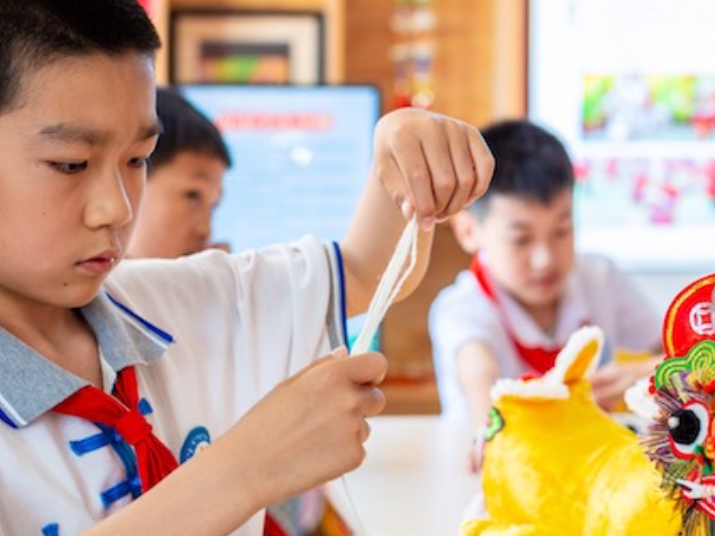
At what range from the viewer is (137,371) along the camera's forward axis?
116cm

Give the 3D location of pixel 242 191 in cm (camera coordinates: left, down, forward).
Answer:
(26, -17, 334)

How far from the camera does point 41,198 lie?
1.00 meters

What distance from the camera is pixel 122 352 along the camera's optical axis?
113 cm

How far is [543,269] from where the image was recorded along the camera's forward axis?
2278 millimetres

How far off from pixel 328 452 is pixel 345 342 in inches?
16.7

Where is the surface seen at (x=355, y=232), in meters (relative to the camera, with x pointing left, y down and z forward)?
(0.00, -0.03, 1.35)

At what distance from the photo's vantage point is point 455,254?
360 centimetres

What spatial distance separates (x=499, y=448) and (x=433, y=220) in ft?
0.90

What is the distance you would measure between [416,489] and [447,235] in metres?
1.98

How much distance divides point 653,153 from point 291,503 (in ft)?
6.82

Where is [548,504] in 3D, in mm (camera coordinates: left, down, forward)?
(-159, 197, 1231)

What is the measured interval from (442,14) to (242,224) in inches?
29.9

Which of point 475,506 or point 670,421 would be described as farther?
point 475,506

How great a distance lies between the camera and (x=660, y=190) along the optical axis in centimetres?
366

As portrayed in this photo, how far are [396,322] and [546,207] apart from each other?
1.37m

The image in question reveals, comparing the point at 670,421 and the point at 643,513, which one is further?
the point at 643,513

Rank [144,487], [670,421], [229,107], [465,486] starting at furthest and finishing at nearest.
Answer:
1. [229,107]
2. [465,486]
3. [144,487]
4. [670,421]

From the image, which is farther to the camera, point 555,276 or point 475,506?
point 555,276

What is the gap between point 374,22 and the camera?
3.62 metres

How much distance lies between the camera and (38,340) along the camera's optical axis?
44.0 inches

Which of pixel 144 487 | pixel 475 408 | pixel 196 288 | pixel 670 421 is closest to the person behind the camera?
pixel 670 421

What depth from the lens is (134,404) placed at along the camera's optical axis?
1.12 meters
